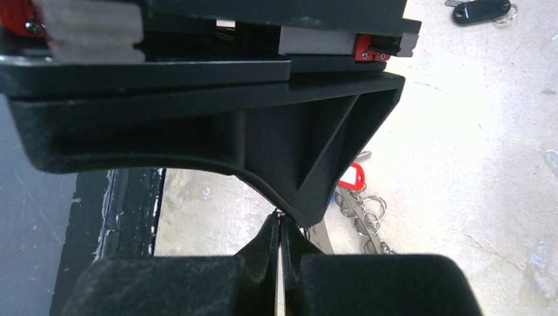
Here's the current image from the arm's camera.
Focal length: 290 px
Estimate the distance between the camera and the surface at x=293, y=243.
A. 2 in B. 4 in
B

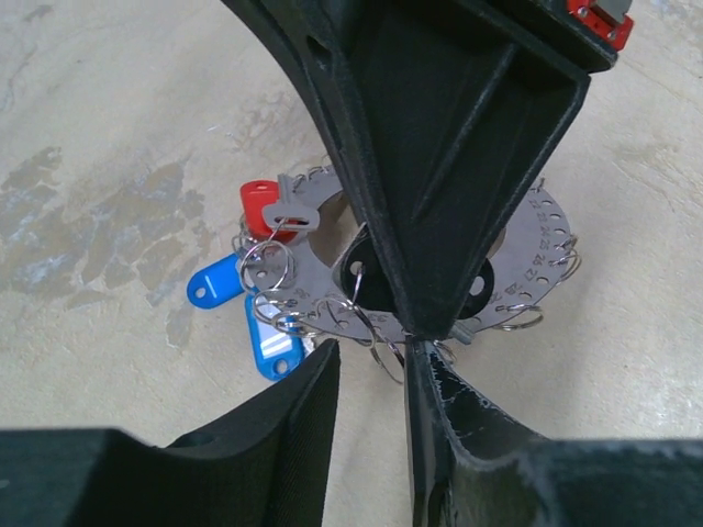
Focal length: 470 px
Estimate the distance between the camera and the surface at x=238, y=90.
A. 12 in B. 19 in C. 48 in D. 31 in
A

